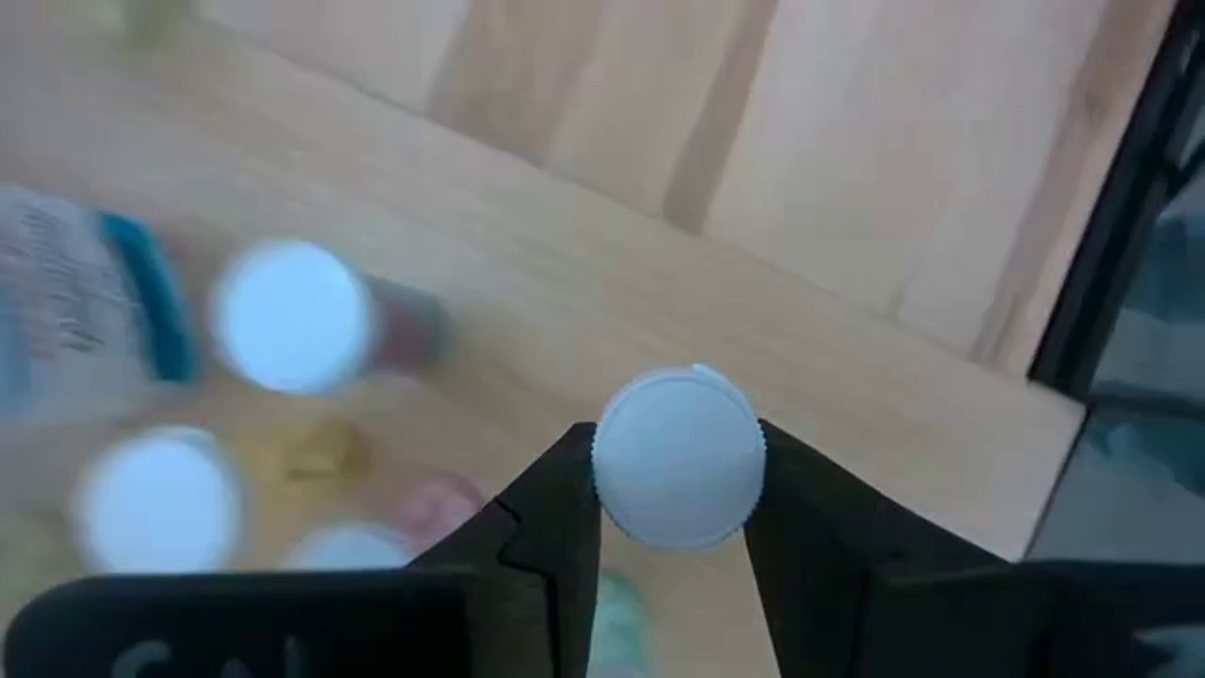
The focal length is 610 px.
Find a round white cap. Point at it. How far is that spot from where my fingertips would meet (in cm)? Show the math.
Where the fingertips would meet: pixel (665, 451), depth ≈ 11.0 cm
Round white cap: pixel (349, 545), depth ≈ 10.5 cm
Forward = object depth - fingertip depth = 10.5 - 11.0 = -0.5 cm
Right of the fingertips ≈ -5.5 cm
Down from the fingertips ≈ 1.6 cm
Straight-line distance = √(forward² + right² + down²) = √((-0.5)² + (-5.5)² + 1.6²) = 5.7 cm
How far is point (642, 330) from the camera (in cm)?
16.7
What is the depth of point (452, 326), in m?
0.166
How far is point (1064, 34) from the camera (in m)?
0.215
